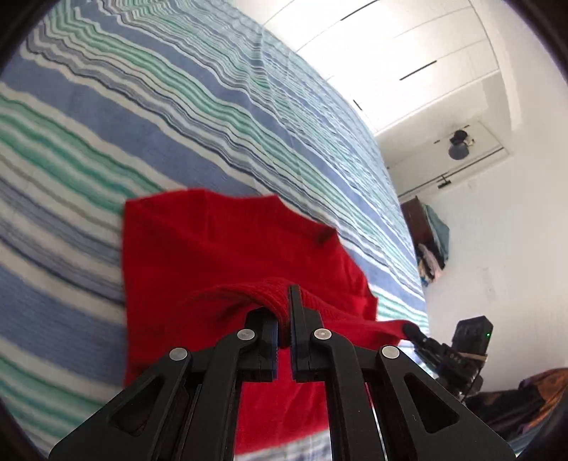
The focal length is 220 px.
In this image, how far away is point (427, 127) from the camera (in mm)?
2229

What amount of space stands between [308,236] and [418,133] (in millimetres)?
3001

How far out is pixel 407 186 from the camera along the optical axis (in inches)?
104.91

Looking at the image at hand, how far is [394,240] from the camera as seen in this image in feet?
2.236

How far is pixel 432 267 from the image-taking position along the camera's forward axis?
5.647ft

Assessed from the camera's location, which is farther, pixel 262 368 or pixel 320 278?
pixel 320 278

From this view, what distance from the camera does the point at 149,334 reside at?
0.133 meters

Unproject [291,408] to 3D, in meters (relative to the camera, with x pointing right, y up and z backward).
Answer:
(0.008, -0.186, -0.183)

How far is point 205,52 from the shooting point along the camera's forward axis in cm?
32.8

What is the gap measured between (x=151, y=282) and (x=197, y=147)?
0.558ft

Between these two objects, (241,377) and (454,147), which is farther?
(454,147)

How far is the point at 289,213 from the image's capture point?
0.303m

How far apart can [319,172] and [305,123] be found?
183mm

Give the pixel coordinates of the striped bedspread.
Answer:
(107, 124)

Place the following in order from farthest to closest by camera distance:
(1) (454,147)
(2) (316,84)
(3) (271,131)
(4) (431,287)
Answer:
(1) (454,147)
(4) (431,287)
(2) (316,84)
(3) (271,131)

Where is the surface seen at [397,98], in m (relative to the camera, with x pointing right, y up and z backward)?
(1.137, 1.356, -1.686)

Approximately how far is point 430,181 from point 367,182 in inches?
96.26

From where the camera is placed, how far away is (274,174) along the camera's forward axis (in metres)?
0.333
